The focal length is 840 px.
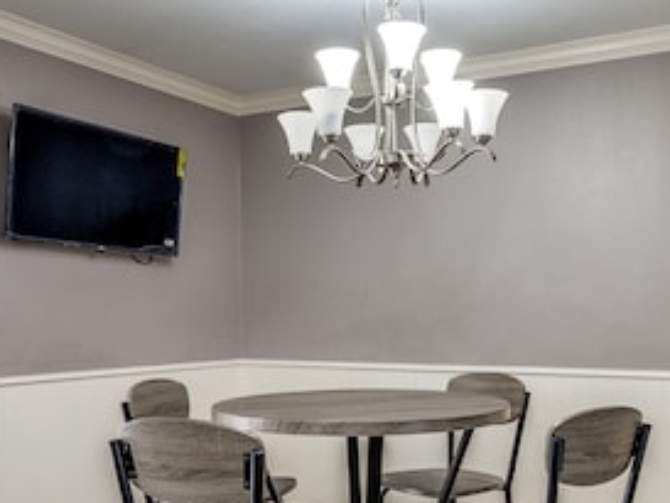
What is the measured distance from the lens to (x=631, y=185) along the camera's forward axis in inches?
148

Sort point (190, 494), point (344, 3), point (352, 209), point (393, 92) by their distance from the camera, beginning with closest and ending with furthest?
point (190, 494)
point (393, 92)
point (344, 3)
point (352, 209)

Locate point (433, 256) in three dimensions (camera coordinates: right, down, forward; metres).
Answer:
(0.51, 0.03, 4.29)

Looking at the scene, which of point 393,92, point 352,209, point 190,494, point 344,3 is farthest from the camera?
point 352,209

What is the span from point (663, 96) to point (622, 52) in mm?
278

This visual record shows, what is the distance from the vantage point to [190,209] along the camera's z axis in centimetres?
461

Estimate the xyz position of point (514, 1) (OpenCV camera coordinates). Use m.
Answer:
(0.72, -0.98, 3.39)

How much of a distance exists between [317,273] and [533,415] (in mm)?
1444

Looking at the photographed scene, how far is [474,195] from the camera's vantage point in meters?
4.17

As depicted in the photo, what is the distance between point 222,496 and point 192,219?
2.97 meters

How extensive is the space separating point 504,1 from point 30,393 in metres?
2.58

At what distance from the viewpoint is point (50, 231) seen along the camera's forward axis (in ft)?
12.3

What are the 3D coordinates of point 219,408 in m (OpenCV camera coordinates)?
(-0.33, 0.45, 2.38)

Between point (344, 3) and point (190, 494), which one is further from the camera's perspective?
point (344, 3)

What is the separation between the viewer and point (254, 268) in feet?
16.0

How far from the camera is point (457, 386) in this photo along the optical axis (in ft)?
11.5

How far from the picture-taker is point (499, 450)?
3976mm

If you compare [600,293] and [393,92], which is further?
[600,293]

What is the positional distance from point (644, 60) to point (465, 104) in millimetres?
1523

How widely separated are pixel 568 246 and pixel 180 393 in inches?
75.3

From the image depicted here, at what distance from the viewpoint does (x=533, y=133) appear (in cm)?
403

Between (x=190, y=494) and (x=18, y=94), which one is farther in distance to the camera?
(x=18, y=94)

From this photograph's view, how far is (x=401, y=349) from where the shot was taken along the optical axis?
434 centimetres
